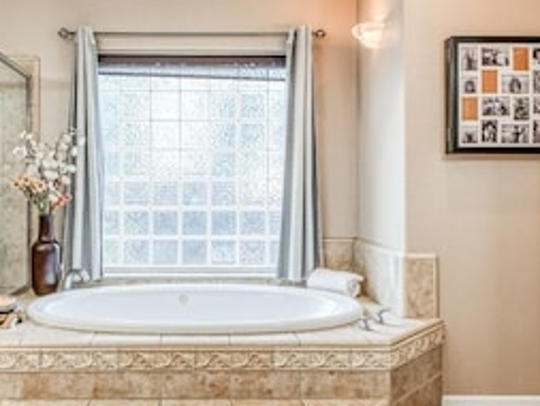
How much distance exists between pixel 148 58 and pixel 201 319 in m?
1.65

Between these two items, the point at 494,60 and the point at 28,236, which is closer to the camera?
the point at 494,60

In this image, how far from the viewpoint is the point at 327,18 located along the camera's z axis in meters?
3.71

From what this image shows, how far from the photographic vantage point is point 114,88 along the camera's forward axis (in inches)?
146

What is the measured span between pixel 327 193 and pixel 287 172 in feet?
0.99

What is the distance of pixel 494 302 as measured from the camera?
9.77 feet

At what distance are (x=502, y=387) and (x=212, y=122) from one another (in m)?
2.20

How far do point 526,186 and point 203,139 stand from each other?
74.4 inches

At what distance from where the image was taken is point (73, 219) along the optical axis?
357 cm

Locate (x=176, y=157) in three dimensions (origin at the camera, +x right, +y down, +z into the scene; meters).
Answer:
(-0.61, -0.30, 3.77)

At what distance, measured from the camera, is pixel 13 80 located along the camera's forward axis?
355 cm

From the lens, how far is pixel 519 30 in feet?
9.53

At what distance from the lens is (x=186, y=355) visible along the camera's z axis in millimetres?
2551

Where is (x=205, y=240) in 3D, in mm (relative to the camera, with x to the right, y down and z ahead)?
(-415, 231, 3802)

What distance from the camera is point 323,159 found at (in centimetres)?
376

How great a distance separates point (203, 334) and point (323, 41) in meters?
2.03

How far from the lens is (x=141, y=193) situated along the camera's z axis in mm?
3773

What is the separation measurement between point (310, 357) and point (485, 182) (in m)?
1.22

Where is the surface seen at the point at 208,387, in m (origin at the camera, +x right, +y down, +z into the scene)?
(-0.27, 0.78, 2.56)

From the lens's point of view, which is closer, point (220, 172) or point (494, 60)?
point (494, 60)

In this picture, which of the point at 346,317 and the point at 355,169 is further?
the point at 355,169
